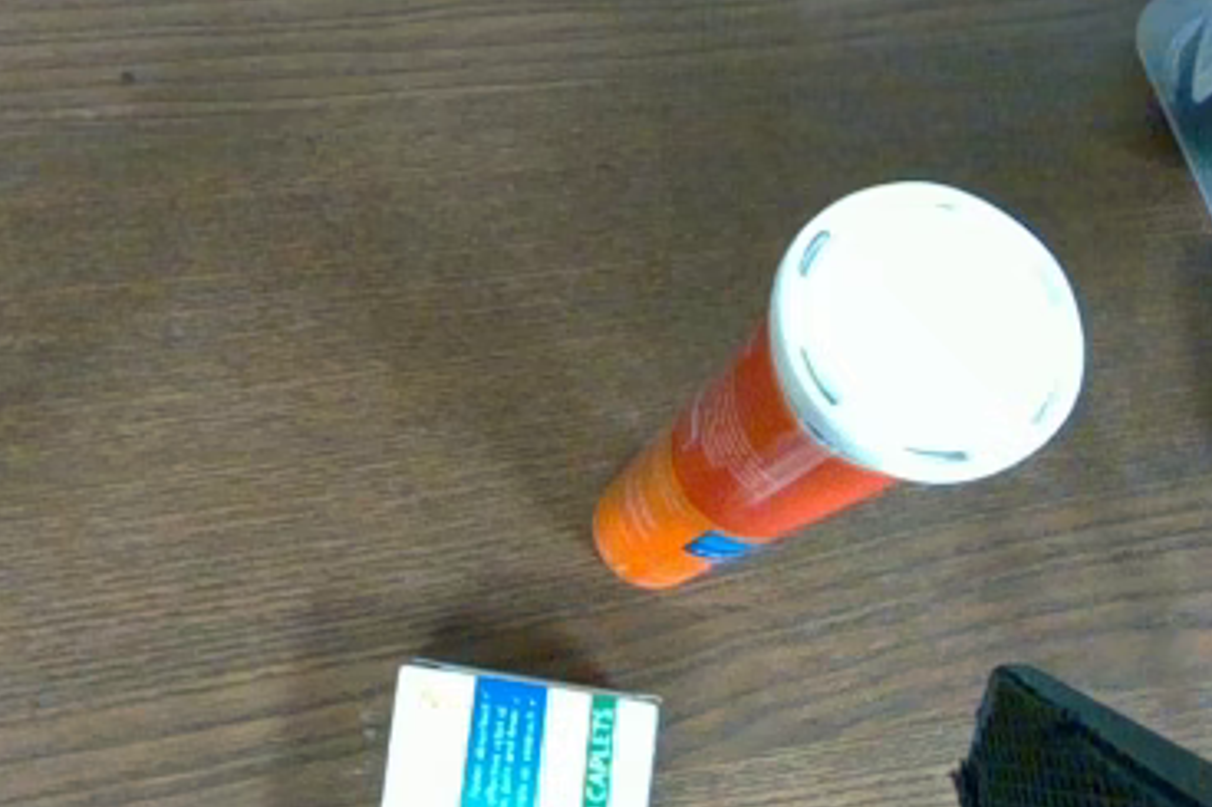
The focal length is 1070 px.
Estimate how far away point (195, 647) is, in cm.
23.2
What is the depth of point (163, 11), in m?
0.28
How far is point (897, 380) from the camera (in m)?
0.11
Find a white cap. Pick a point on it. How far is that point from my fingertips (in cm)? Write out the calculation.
Where the fingertips would meet: pixel (454, 734), depth ≈ 9.5 cm
White cap: pixel (927, 324), depth ≈ 11.7 cm
Ahead = object depth − fingertip depth = 11.7 − 9.5 = 2.2 cm
Right of the fingertips ≈ 5.2 cm
Down from the fingertips ≈ -3.7 cm
Total distance = √(ahead² + right² + down²) = √(2.2² + 5.2² + (-3.7)²) = 6.8 cm
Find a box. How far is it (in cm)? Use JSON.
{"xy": [515, 795], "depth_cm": 19.9}
